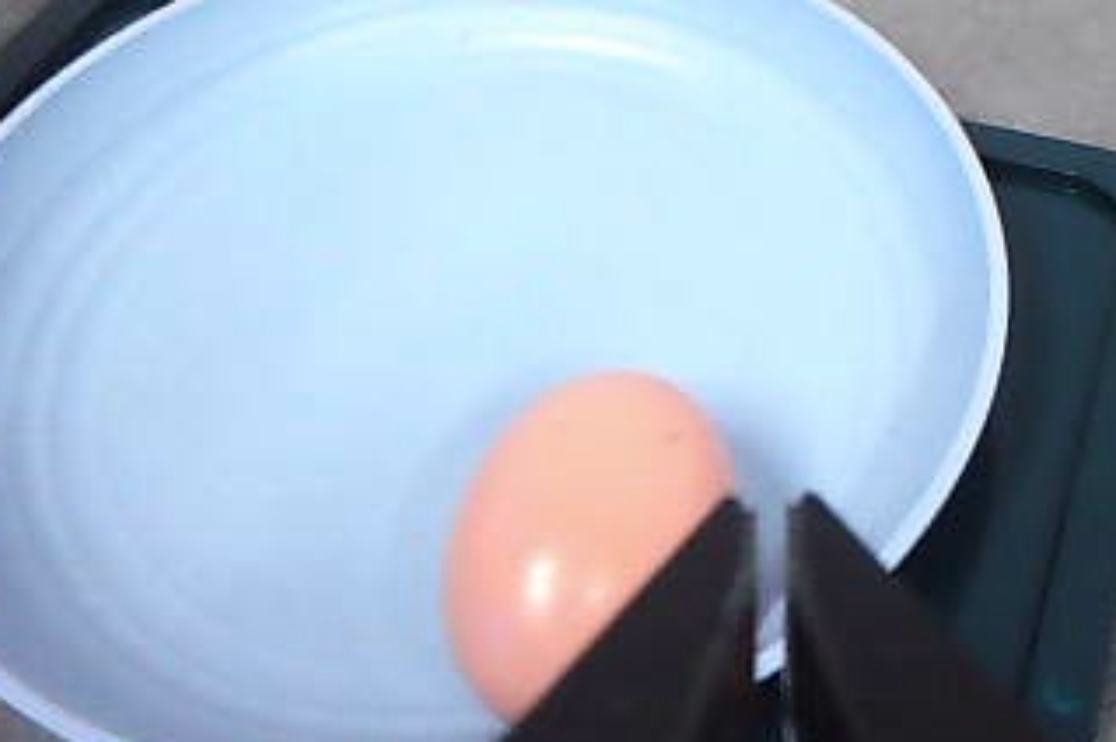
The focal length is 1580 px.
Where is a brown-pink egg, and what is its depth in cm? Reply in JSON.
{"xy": [578, 540], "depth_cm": 23.1}
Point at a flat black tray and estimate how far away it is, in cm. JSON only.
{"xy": [1082, 383], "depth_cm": 29.9}
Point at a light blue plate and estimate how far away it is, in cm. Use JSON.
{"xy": [285, 313], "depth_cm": 31.2}
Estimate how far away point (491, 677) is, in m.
0.230
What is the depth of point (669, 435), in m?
0.245
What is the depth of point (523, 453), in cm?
24.1
